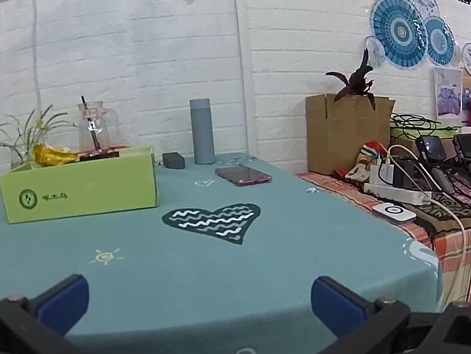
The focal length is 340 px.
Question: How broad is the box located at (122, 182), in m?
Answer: 0.091 metres

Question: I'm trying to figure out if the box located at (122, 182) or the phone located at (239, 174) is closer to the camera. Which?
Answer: The box is closer.

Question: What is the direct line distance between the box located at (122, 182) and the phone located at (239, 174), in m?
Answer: 0.279 metres

